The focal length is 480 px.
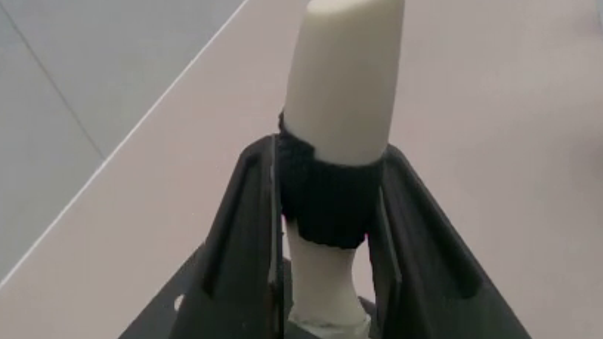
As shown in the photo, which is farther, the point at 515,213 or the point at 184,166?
the point at 184,166

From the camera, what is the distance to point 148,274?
475 millimetres

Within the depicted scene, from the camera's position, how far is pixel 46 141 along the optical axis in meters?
0.537

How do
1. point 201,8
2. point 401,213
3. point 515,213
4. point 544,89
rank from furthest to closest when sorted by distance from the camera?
point 201,8 > point 544,89 > point 515,213 > point 401,213

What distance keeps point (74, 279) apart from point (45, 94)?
0.212 m

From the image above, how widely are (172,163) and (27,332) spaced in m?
0.249

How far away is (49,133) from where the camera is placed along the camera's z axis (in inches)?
21.30

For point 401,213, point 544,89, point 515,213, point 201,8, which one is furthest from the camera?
point 201,8

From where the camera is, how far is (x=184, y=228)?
1.695ft

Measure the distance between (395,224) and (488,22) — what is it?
71.5 centimetres

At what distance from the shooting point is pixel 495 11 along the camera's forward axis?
73.7 cm

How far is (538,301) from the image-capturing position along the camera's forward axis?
1.147 ft

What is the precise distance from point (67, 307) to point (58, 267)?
0.235ft

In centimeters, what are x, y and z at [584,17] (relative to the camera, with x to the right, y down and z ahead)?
(38.4, -20.7, 66.3)

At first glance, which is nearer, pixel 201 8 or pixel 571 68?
pixel 571 68

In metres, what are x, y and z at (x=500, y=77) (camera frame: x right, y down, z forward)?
(0.245, -0.113, 0.601)

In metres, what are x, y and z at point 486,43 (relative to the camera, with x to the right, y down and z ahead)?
(0.255, -0.174, 0.673)

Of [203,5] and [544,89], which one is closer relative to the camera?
[544,89]

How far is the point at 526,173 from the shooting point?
457 millimetres

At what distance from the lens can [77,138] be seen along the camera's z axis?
57.7 centimetres

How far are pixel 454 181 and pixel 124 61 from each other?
45.9 centimetres

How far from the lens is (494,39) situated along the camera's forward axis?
0.679 m

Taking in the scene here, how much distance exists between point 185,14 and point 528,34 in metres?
0.513
